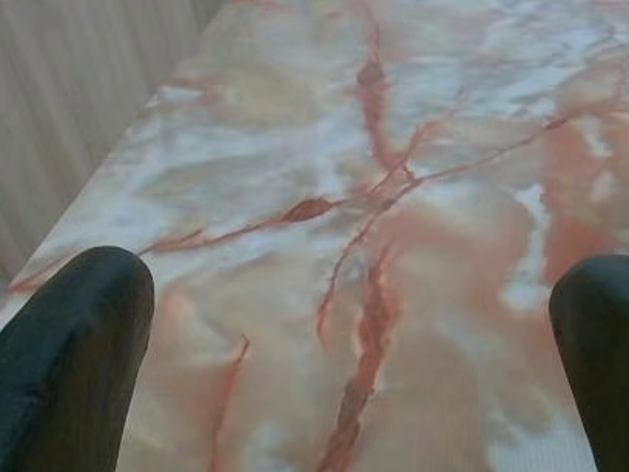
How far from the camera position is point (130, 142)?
34.1cm

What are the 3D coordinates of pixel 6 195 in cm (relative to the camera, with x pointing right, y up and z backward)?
(-55.6, 7.4, -112.1)

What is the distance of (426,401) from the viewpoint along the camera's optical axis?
0.561 feet

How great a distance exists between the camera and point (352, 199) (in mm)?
259

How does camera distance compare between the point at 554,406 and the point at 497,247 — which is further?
the point at 497,247

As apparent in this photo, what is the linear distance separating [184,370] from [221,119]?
0.188 metres

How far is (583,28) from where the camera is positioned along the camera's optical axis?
378mm

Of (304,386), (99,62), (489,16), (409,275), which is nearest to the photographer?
(304,386)

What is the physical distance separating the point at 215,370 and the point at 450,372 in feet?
0.233

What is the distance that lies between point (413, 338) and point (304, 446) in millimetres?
49

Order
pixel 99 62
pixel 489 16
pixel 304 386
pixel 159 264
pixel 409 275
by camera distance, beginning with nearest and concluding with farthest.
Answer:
pixel 304 386
pixel 409 275
pixel 159 264
pixel 489 16
pixel 99 62

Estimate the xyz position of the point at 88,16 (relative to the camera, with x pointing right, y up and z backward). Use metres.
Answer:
(-0.325, 0.316, -0.901)

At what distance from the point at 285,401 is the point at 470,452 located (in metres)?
0.053

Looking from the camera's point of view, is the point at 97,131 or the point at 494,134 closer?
the point at 494,134

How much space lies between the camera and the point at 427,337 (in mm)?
190

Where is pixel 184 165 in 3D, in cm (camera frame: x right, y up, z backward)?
(-6.4, 3.4, -30.7)

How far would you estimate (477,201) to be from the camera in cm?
24.6

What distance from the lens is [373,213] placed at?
250 mm

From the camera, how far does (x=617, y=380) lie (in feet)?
0.267

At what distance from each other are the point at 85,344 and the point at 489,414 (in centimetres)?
12.2

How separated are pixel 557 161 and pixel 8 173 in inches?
41.33

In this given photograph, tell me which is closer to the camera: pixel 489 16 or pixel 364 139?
pixel 364 139

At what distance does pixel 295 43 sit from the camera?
0.431m
